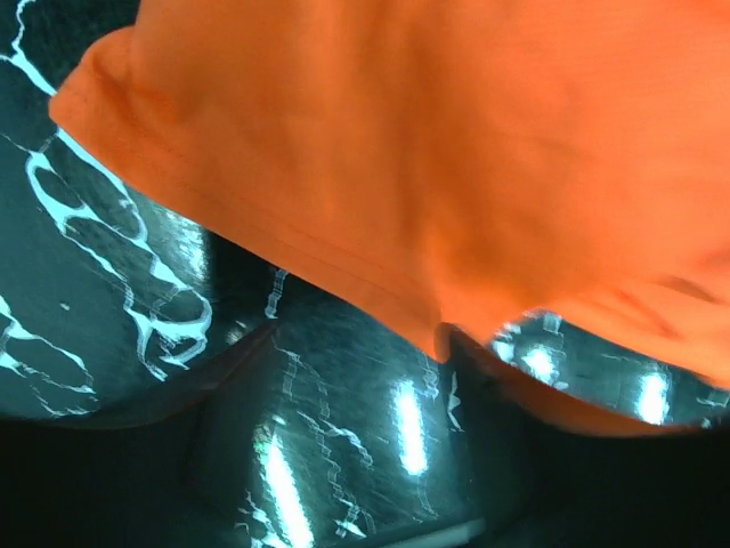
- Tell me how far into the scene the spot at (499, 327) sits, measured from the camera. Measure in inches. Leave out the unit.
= 6.6
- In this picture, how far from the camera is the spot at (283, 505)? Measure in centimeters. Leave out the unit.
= 19.4
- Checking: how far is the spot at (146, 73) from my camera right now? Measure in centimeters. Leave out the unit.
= 11.0
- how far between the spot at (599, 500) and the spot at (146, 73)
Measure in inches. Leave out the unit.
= 5.0
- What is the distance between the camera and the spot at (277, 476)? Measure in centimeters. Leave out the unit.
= 18.7
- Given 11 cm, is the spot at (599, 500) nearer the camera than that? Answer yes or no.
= Yes.
